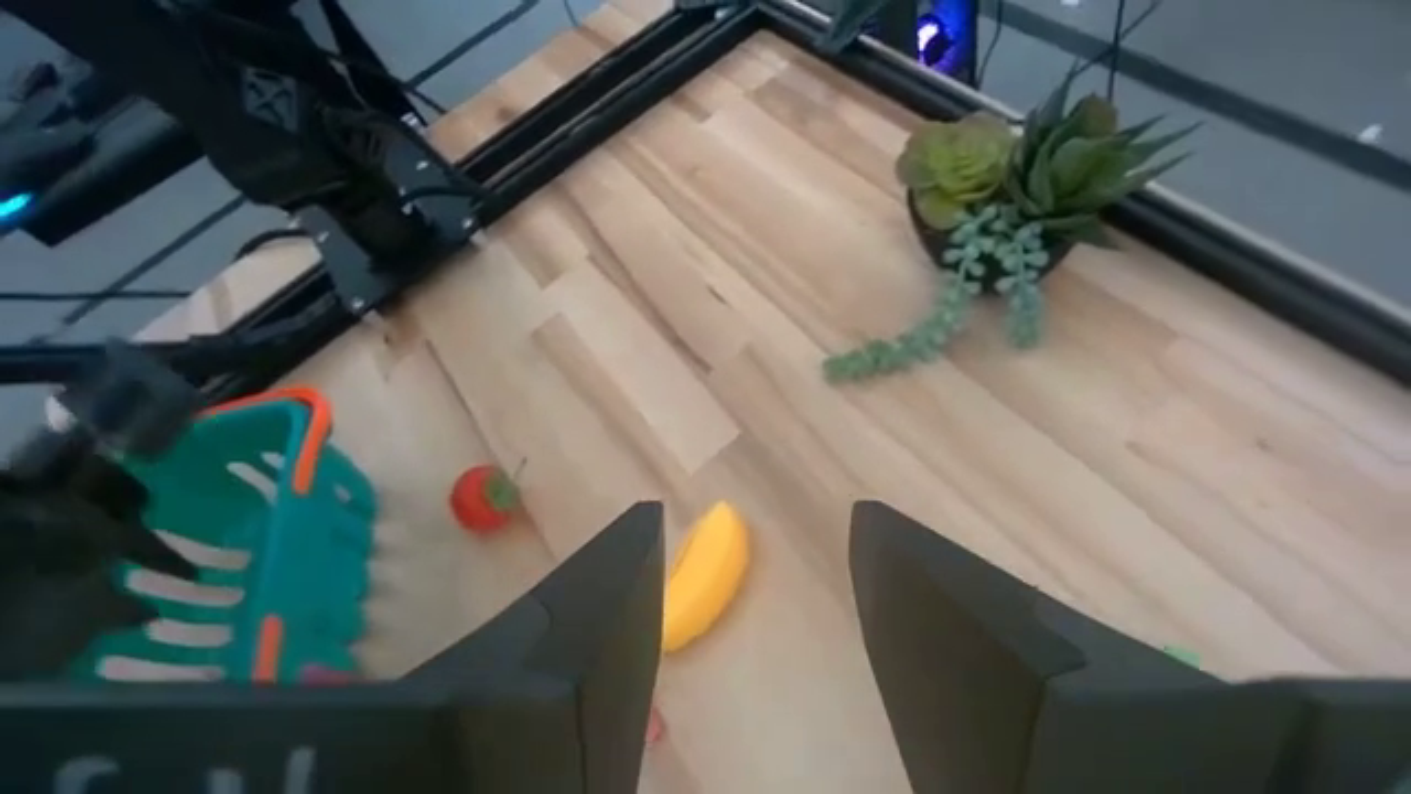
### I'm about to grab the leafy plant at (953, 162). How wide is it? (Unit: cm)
6.3 cm

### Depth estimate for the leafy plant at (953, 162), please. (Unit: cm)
38.8 cm

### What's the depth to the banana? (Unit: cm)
36.8 cm

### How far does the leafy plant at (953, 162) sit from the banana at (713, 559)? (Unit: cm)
25.0 cm

